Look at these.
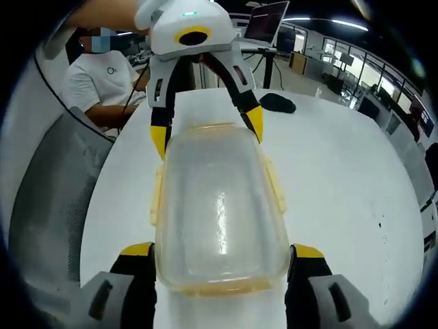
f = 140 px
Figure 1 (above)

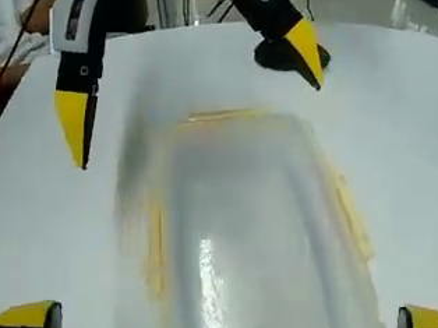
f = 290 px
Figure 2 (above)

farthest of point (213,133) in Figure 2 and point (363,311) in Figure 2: point (213,133) in Figure 2
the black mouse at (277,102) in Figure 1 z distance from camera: 33.0 cm
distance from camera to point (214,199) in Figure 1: 12.6 cm
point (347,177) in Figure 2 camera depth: 26.2 cm
